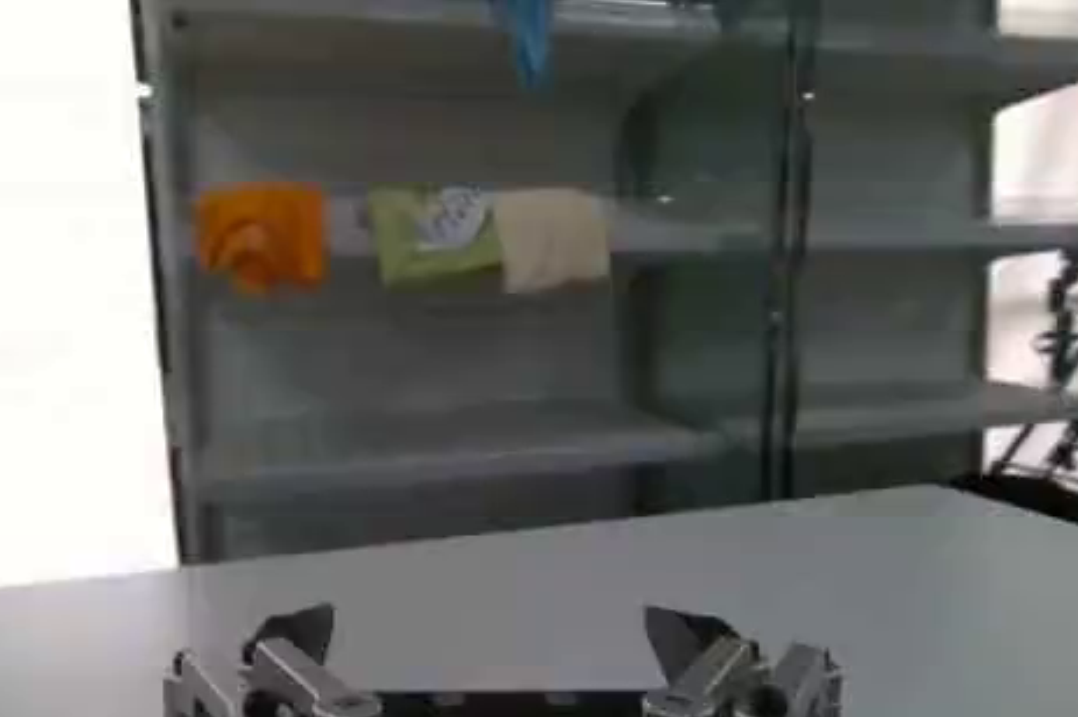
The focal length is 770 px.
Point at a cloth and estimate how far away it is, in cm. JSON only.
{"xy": [259, 222], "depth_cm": 109.9}
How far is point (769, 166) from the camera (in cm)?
122.3
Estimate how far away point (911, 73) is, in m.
1.546
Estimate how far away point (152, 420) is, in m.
1.672
